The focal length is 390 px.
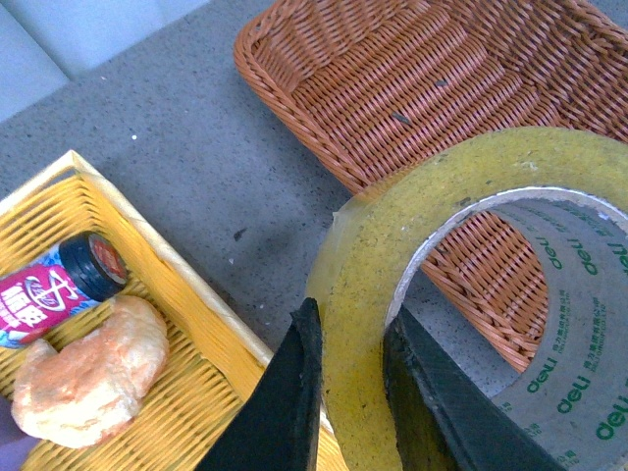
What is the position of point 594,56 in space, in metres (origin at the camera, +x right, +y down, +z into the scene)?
(0.221, -0.146, 0.306)

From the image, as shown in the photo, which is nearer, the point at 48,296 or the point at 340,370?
the point at 340,370

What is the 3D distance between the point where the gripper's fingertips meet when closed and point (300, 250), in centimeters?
20.3

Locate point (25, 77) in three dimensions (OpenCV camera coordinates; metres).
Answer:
(-0.237, -0.135, 0.318)

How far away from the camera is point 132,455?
25.6cm

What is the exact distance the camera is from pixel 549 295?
14.4 centimetres

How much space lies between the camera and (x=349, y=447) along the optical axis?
89mm

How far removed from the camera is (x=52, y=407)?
0.217 metres

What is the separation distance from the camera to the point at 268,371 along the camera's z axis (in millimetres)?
73

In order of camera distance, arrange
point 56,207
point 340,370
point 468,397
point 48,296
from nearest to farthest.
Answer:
point 468,397 → point 340,370 → point 48,296 → point 56,207

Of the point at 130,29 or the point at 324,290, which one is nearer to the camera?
the point at 324,290

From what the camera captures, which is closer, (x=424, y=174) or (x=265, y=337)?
(x=424, y=174)

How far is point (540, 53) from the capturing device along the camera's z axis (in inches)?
12.79

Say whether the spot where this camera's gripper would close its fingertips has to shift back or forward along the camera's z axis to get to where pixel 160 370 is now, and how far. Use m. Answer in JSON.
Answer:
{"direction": "forward", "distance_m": 0.144}

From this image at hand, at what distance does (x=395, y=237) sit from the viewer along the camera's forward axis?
89 millimetres

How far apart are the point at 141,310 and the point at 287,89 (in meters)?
0.207

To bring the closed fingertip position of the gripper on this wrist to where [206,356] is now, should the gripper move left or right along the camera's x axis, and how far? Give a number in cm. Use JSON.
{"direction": "left", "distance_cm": 8.4}

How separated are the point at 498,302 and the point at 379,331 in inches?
9.09

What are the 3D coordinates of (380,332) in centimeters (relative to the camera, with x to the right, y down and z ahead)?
(1.5, 2.1, 9.0)

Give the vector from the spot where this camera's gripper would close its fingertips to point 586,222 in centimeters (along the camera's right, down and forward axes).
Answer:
(6.4, -2.4, 0.4)

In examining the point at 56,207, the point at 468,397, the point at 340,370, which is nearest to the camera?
the point at 468,397

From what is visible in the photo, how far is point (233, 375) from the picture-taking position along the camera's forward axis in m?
0.256

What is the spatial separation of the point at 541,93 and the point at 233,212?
0.927 feet

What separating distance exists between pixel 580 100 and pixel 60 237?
420 mm

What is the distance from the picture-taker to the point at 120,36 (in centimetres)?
34.8

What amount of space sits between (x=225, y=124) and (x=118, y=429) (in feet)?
0.786

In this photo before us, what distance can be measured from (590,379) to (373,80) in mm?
282
